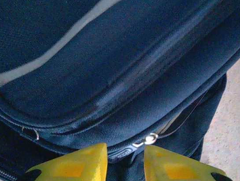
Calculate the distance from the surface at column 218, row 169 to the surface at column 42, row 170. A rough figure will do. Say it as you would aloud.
Sixty-six millimetres.

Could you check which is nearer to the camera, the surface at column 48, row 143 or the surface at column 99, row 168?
The surface at column 99, row 168.

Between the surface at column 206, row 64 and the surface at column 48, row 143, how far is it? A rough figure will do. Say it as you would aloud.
One hundred fourteen millimetres.

